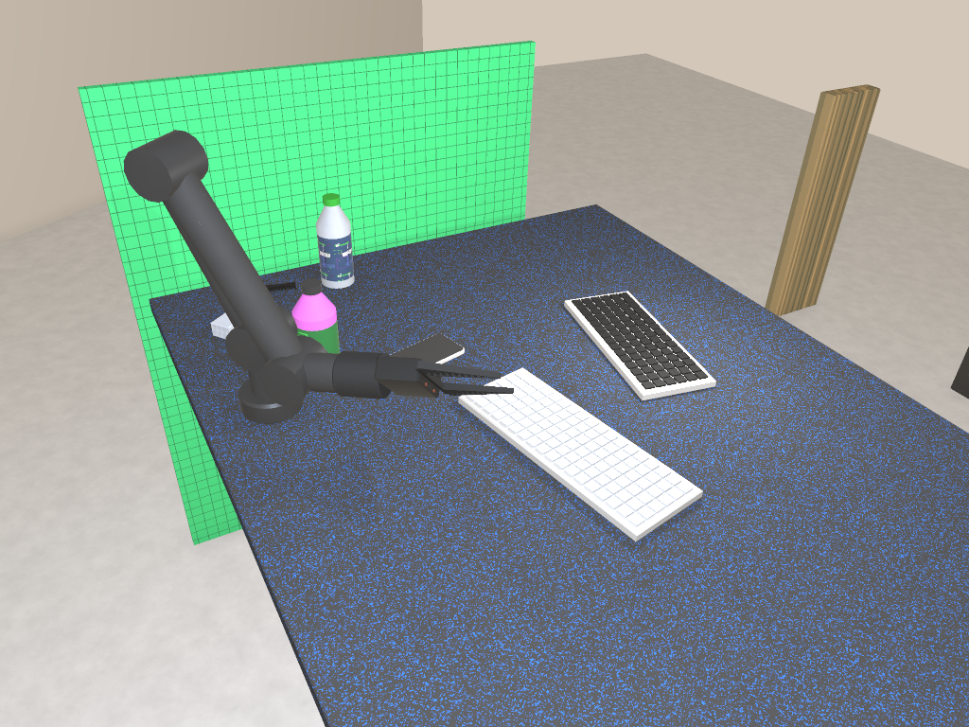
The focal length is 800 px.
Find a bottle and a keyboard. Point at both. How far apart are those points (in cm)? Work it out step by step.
Bottle: pixel (334, 244), depth ~ 144.6 cm
Keyboard: pixel (639, 345), depth ~ 133.0 cm
Difference in the image plane ~ 56.1 cm
Depth difference = 144.6 - 133.0 = 11.6 cm
Total distance = sqrt(difference in the image plane**2 + depth difference**2) = sqrt(56.1**2 + 11.6**2) = 57.3 cm
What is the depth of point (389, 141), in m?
1.87
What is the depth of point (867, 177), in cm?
467.2
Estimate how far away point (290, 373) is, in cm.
105.9
